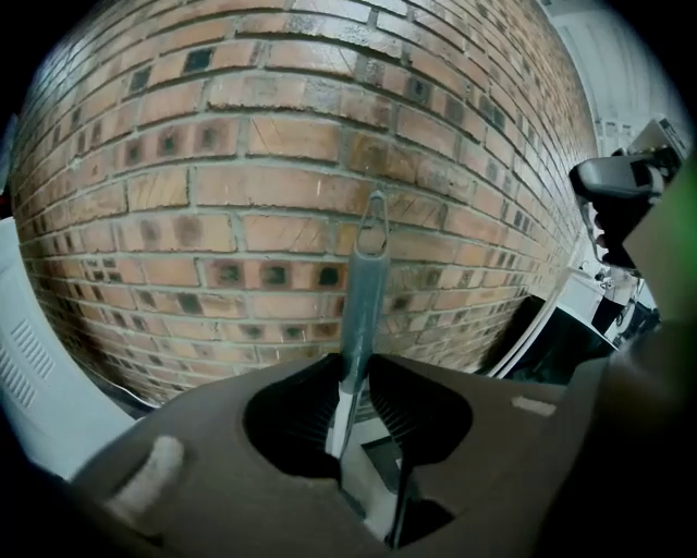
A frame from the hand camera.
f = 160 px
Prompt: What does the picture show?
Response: A wide-angle view of a gripper holding a slim grey tool up in front of a brick wall.

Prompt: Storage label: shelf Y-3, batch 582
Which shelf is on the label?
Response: Shelf Y-3

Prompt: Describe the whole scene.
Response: A gripper with black ridged fingers holds a slim grey tool with a pointed, looped tip in front of a brick wall. The bricks are orange and tan, and some have dark square marks. A pale vented panel is on the left, and dark equipment and other clutter are on the right.

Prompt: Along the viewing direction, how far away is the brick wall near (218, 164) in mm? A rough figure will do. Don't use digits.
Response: One hundred thirty-nine millimetres

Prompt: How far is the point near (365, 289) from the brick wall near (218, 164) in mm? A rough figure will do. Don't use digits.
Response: Two hundred twenty-three millimetres

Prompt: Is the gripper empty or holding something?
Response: The gripper is holding something.

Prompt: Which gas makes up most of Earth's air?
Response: Nitrogen

